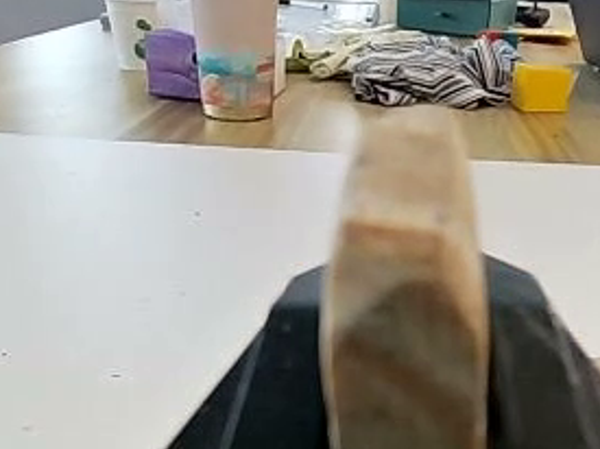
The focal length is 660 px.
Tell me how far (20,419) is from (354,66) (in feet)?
1.699

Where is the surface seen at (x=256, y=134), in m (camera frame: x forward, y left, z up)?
(0.540, 0.034, 0.073)

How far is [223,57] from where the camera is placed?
1.822ft

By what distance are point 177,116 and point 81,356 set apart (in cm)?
36.6

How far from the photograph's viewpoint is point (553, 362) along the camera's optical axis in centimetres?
6.3

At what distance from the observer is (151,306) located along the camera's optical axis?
256mm

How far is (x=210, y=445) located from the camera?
63 millimetres

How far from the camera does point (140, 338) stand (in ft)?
0.784

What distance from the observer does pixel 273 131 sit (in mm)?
538

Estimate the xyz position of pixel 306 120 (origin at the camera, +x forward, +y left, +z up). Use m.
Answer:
(0.566, -0.006, 0.089)

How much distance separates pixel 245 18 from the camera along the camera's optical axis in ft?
1.783

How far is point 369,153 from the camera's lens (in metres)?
0.071

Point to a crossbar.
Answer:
(409, 352)

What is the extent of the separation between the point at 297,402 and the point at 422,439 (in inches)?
0.49
